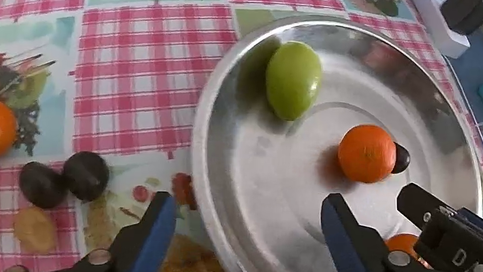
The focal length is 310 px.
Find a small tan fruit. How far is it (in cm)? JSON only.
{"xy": [34, 228], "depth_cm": 12.1}
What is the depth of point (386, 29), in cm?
29.8
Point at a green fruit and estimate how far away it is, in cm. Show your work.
Pixel: (293, 73)
Endpoints: (293, 42), (293, 120)
Apparent span = 120 - 42 = 78 px
Physical span ~ 5.3 cm
Distance = focal length * physical span / apparent span = 310 * 5.3 / 78 = 21.1 cm
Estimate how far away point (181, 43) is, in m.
0.219
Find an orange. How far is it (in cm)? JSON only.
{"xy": [365, 152], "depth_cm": 18.0}
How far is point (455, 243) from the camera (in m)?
0.087
